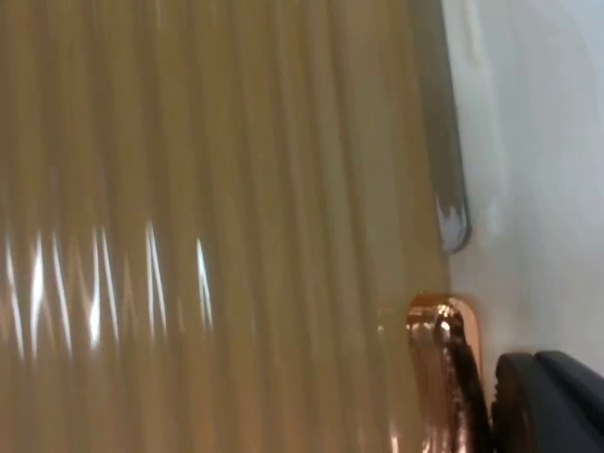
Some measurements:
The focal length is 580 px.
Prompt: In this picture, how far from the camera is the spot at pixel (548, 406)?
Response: 0.094 metres

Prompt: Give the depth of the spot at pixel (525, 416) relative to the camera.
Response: 0.094 metres

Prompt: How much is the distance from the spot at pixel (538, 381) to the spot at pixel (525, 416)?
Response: 0.011 metres

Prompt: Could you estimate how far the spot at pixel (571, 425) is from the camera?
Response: 0.089 metres

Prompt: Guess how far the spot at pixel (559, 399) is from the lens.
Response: 0.096 metres

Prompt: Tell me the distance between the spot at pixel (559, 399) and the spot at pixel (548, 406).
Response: 0.003 metres

